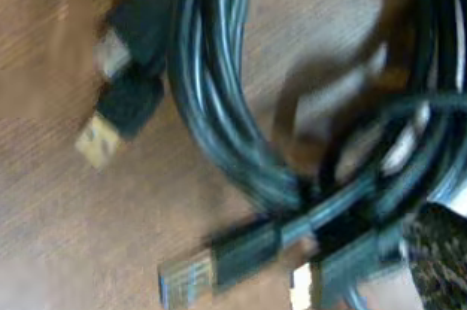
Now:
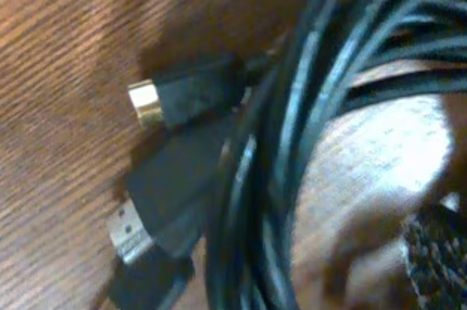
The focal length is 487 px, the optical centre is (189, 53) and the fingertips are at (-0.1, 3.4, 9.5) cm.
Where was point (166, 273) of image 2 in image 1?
[141, 89]
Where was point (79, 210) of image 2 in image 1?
[69, 44]
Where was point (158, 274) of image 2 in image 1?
[135, 89]
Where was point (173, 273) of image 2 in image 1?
[147, 90]
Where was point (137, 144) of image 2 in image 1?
out of view
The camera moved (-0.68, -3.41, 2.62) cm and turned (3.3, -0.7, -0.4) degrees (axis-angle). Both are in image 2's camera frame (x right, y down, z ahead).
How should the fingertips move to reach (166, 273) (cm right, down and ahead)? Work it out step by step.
Match in image 1: (141, 89)
Lens distortion: small
With the camera's turn undone = (141, 89) rotated by (-3.3, 0.7, 0.4) degrees = (146, 117)
Disparity in y = 117 − 273 = -156 px
Pixels from centre = 117 − 53 = 64 px
Depth = (focal length × move down − pixels from centre × move ahead) ÷ disparity = (487 × (-3.41) − 64 × 2.62) ÷ (-156) = (-1660.67 − 167.68) ÷ (-156) = -1828.35 ÷ (-156) = 11.7 cm
Right of the camera = (x − centre x) × depth ÷ focal length = (166 − 189) × 11.7 ÷ 487 = -0.6 cm
Down from the camera = (y − centre y) × depth ÷ focal length = (273 − 53) × 11.7 ÷ 487 = 5.3 cm
Offset = (right, down, depth) − fingertips = (-0.6, 5.3, 11.7) − (-0.1, 3.4, 9.5) = (-0.5, 1.9, 2.2) cm
Would closing now pinch that exact spot? no
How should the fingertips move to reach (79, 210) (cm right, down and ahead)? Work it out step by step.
Match in image 1: (69, 44)
Lens distortion: small
With the camera's turn undone = (69, 44) rotated by (-3.3, 0.7, 0.4) degrees = (75, 71)
Disparity in y = 71 − 210 = -139 px
Pixels from centre = 71 − 53 = 18 px
Depth = (focal length × move down − pixels from centre × move ahead) ÷ disparity = (487 × (-3.41) − 18 × 2.62) ÷ (-139) = (-1660.67 − 47.16) ÷ (-139) = -1707.83 ÷ (-139) = 12.3 cm
Right of the camera = (x − centre x) × depth ÷ focal length = (79 − 189) × 12.3 ÷ 487 = -2.8 cm
Down from the camera = (y − centre y) × depth ÷ focal length = (210 − 53) × 12.3 ÷ 487 = 4.0 cm
Offset = (right, down, depth) − fingertips = (-2.8, 4.0, 12.3) − (-0.1, 3.4, 9.5) = (-2.7, 0.6, 2.8) cm
Would closing now pinch that exact spot? no
